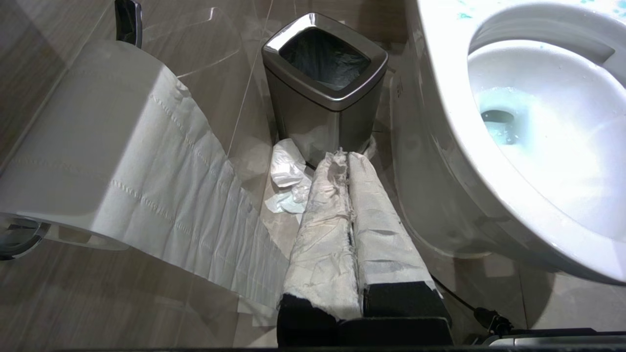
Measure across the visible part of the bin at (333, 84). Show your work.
Real span ~ 24.8 cm
Edge pixels: (271, 98), (383, 74)
Span in pixels = sqrt((383 - 271)**2 + (98 - 74)**2) = 115 px
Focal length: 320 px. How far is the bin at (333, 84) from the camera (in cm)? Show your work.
Depth = focal length * real span / span in pixels = 320 * 24.8 / 115 = 69.0 cm
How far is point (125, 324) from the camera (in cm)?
31.2
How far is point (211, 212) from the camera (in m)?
0.257
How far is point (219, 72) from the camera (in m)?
0.487
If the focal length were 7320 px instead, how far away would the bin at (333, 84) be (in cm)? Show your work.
Depth = focal length * real span / span in pixels = 7320 * 24.8 / 115 = 1578.6 cm
